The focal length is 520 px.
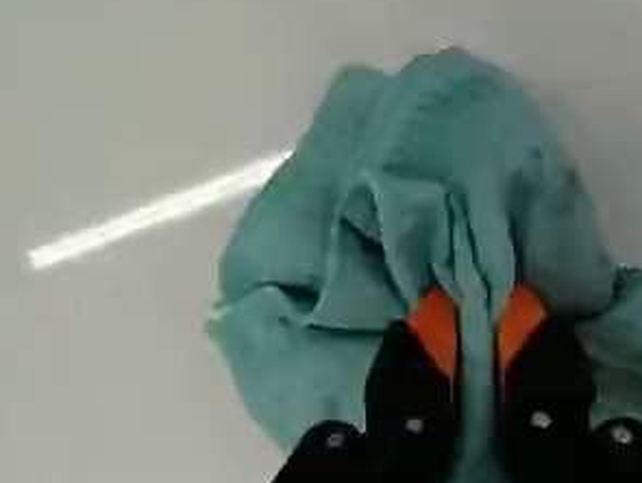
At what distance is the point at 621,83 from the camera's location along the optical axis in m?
0.184

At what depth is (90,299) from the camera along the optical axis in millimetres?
297

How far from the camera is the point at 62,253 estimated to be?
0.306 m

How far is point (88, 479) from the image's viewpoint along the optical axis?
0.293 meters

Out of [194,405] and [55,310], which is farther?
[55,310]

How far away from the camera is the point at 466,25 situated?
0.216 m

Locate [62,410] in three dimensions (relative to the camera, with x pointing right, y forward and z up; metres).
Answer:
(-0.120, 0.301, -0.081)

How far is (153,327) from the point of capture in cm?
28.1

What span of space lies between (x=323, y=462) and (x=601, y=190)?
144 mm

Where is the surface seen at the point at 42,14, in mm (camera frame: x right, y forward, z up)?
(-143, 322, 123)

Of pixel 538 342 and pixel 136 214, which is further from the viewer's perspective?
pixel 136 214

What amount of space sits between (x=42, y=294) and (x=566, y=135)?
268mm

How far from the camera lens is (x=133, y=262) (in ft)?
0.943

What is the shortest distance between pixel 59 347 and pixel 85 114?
0.384 ft

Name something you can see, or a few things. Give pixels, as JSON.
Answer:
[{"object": "green towel", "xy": [312, 262]}]

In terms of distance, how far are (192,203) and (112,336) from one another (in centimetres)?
7.5

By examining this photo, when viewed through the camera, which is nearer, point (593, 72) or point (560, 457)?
point (560, 457)

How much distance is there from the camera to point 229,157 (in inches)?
10.56
